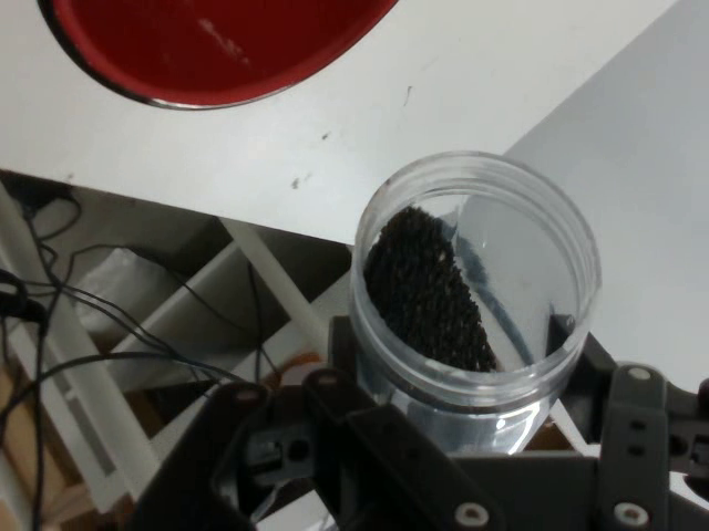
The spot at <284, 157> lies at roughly 44.5 centimeters from the camera.
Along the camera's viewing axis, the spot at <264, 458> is 13.4 centimeters out.
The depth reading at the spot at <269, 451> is 13.5 centimeters.
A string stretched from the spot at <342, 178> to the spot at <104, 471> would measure 112.5 centimeters.
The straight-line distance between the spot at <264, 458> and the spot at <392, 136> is 40.8 centimeters.
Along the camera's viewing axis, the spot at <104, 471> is 139.6 centimeters out.
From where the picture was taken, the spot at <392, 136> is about 51.6 centimeters away.
